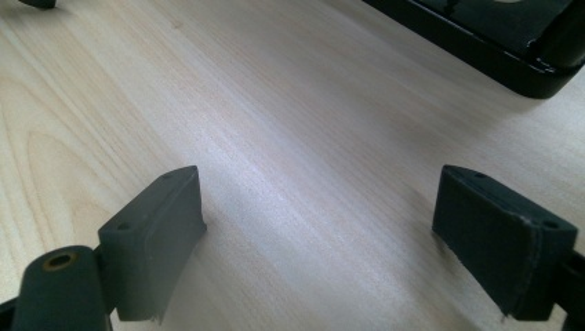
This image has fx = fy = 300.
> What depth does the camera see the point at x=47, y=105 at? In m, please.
0.130 m
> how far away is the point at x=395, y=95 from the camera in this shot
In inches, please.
5.1 in
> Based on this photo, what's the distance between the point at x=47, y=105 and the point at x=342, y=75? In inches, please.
5.1 in
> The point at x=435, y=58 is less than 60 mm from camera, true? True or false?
false
